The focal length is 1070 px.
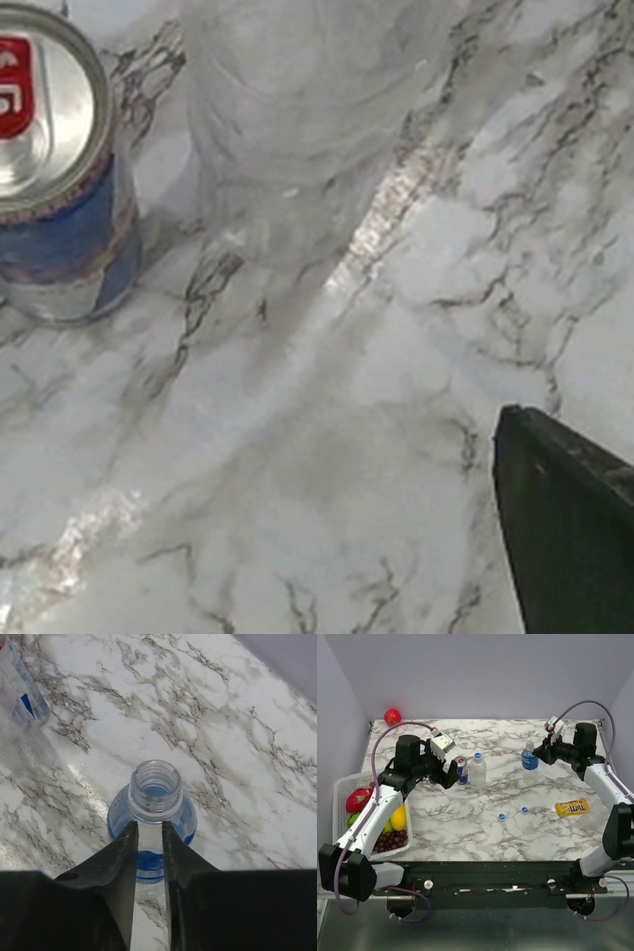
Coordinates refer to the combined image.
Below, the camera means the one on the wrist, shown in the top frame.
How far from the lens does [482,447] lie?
0.368 m

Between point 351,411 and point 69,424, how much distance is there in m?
0.095

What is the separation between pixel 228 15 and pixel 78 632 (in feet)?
0.709

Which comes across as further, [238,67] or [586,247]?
[586,247]

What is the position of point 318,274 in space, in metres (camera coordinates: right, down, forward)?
(0.000, -0.015, 0.374)

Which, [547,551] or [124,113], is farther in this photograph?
[124,113]

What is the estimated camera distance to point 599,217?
1.278ft

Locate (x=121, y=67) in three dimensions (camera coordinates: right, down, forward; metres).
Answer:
(-0.071, -0.091, 0.382)

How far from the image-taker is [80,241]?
0.268m

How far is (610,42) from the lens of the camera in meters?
0.404

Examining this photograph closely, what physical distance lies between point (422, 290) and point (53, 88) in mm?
172

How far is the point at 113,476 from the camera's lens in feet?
1.156

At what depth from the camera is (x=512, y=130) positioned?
1.289ft

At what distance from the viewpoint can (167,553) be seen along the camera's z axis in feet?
1.146

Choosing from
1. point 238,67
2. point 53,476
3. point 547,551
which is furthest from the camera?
point 53,476

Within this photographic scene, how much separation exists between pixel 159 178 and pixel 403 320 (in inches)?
3.89

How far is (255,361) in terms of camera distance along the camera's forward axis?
1.198 feet
